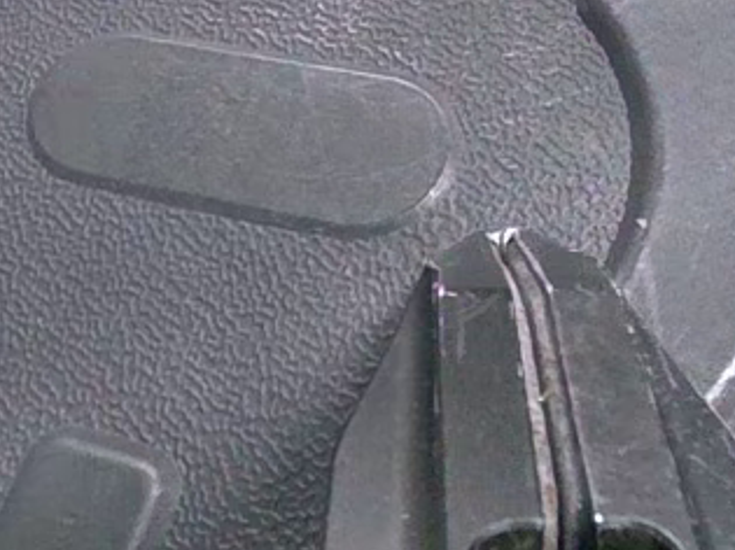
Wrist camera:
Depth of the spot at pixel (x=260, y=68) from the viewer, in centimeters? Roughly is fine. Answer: about 12 cm
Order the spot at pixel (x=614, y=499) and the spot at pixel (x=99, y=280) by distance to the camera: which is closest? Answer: the spot at pixel (x=614, y=499)
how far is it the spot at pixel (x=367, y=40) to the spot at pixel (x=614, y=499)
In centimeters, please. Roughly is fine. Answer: about 8 cm
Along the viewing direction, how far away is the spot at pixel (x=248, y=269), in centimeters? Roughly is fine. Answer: about 12 cm
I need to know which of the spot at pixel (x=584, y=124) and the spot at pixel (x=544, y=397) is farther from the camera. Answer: the spot at pixel (x=584, y=124)
